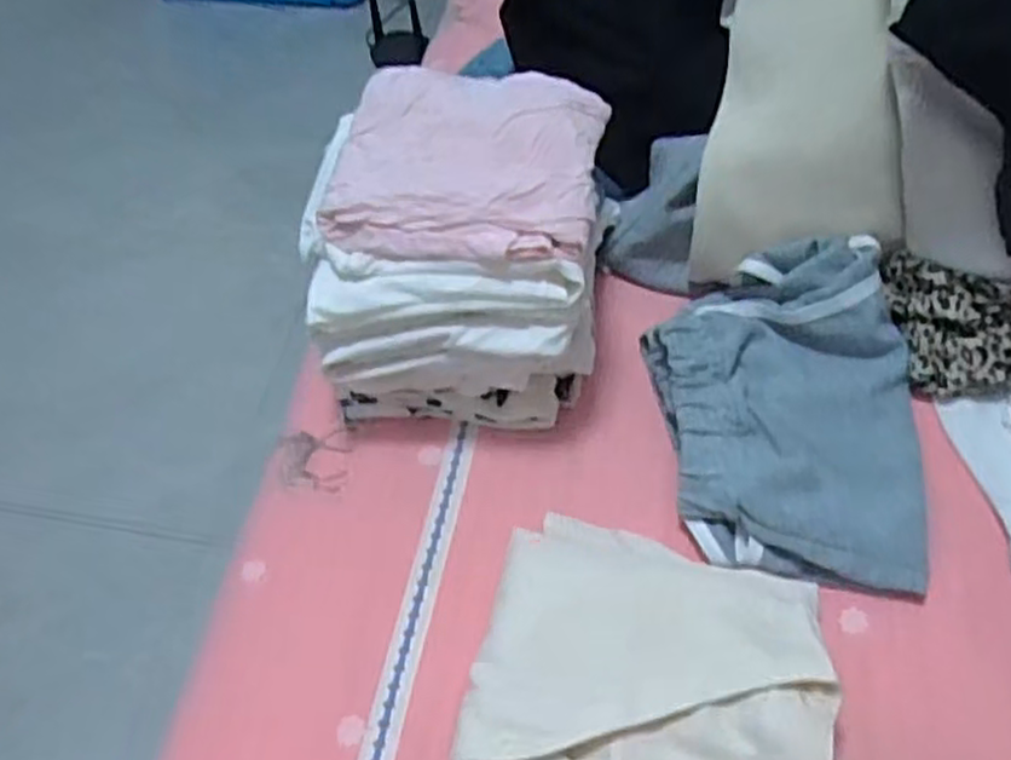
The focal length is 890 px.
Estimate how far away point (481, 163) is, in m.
0.645
